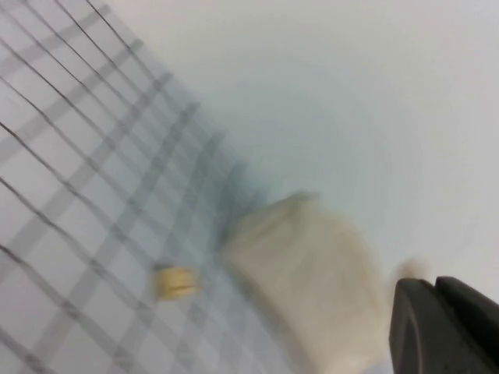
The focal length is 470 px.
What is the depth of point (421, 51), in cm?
53.7
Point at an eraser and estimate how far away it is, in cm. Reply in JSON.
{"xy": [175, 282], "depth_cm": 35.9}
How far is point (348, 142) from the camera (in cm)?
60.8
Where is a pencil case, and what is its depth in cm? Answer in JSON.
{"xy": [313, 280], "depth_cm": 45.8}
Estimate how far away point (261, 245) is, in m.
0.459
